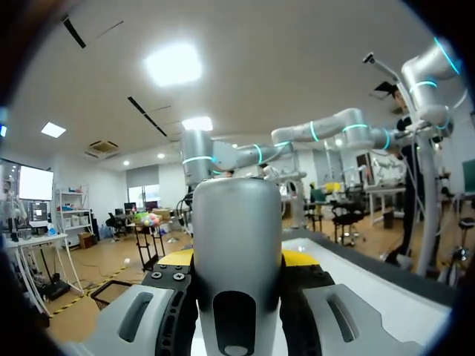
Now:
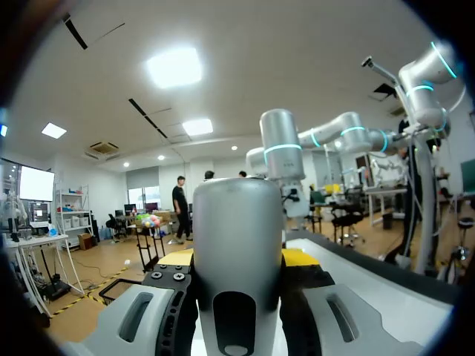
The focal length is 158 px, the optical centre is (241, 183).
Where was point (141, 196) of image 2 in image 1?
[141, 195]
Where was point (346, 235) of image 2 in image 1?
[346, 234]
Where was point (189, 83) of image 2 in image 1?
[188, 81]
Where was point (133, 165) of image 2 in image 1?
[132, 163]
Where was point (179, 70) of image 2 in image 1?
[178, 68]
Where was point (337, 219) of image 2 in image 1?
[337, 218]
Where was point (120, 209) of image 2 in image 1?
[120, 208]
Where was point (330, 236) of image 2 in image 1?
[331, 234]
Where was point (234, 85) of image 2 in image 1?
[233, 83]
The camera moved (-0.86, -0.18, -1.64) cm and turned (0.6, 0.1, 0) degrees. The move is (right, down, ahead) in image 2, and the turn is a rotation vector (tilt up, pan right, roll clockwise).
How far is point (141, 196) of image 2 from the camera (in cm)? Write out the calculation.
Same point in image 1: (141, 195)
Lens distortion: too large to triangulate
Depth by eye ≈ 462.5 cm
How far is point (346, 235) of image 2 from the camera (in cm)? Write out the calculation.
Same point in image 1: (346, 234)
Lens distortion: too large to triangulate
Depth by eye ≈ 226.0 cm
